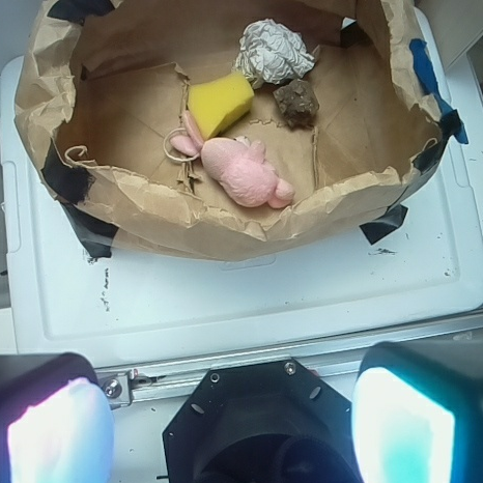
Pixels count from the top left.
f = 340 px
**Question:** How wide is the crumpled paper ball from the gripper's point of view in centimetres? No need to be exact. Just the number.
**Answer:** 6

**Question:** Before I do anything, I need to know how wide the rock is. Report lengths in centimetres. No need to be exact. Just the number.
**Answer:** 3

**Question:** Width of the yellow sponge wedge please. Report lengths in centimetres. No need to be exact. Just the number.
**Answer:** 5

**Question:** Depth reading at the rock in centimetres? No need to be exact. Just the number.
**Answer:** 27

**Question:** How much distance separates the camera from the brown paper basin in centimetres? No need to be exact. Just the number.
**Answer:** 16

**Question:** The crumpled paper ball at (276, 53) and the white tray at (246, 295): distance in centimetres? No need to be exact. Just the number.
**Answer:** 19

